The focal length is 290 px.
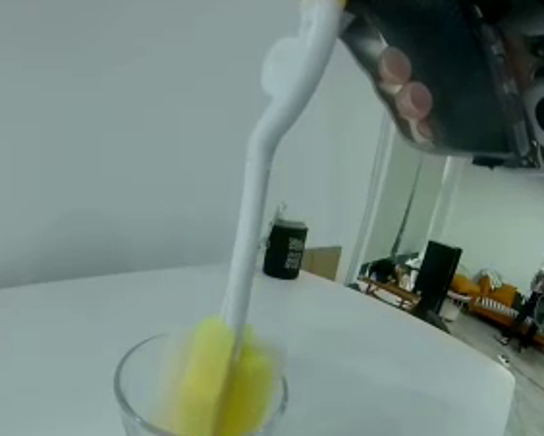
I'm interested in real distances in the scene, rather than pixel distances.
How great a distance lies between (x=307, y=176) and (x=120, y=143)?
693 millimetres

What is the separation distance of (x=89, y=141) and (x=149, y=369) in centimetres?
51.8

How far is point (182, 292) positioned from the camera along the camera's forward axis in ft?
1.524

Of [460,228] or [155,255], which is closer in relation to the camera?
[155,255]

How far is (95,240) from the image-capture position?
1.730 ft

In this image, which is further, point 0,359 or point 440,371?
point 440,371

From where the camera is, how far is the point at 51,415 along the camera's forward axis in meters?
0.155

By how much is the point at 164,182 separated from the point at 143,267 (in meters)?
0.200

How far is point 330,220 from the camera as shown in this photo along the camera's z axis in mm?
1339

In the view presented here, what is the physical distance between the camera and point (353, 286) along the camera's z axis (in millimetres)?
1565

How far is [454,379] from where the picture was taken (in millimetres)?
352

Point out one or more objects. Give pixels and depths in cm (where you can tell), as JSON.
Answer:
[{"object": "clear glass cup", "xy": [199, 408]}, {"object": "white wall", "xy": [2, 80], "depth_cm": 36.9}]

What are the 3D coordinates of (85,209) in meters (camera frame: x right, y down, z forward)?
(-0.352, -0.038, 0.507)

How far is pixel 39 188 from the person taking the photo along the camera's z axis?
0.436m

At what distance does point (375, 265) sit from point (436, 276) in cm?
101.6

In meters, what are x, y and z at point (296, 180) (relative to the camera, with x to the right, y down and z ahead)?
(0.081, -0.127, 1.048)

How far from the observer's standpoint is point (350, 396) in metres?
0.275
